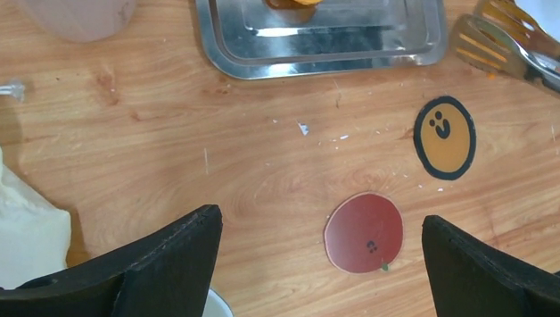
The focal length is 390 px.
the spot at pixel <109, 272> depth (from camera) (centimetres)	8.4
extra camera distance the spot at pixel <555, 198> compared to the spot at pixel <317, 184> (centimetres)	8.0
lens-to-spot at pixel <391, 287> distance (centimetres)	37.7
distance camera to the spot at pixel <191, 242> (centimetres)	11.9
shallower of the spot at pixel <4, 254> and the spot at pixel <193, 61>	spot at pixel <4, 254>
